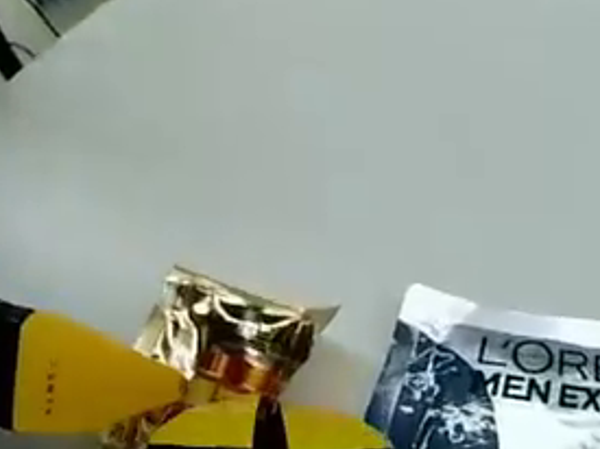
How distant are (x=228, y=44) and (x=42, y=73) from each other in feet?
0.64

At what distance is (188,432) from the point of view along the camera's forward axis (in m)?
0.09

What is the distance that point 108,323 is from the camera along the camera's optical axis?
16.1 cm

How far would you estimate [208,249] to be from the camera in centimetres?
17.4

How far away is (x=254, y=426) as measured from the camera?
3.66 inches

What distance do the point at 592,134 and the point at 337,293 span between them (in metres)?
0.13

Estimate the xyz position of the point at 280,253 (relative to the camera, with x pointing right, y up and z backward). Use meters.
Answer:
(-0.007, -0.011, -0.165)

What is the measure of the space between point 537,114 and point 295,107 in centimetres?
11.5

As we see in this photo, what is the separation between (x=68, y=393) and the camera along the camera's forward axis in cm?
9.3

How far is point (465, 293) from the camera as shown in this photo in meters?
0.14

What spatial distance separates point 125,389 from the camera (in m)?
0.10

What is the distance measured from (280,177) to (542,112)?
0.393 ft

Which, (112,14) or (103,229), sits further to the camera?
(112,14)

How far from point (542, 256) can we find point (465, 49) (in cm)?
13.4

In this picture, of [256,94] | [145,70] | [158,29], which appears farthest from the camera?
[158,29]

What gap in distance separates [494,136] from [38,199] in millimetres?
230

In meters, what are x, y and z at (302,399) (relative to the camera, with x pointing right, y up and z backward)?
(0.001, -0.052, -0.131)

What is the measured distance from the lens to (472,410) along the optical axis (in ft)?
0.36

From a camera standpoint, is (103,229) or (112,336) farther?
(103,229)

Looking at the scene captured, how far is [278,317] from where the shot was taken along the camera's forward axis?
0.13 meters

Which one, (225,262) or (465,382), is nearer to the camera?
(465,382)

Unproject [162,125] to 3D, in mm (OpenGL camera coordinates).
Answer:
(-74, 54, -239)

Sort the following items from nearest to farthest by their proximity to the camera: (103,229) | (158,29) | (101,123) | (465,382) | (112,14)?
1. (465,382)
2. (103,229)
3. (101,123)
4. (158,29)
5. (112,14)
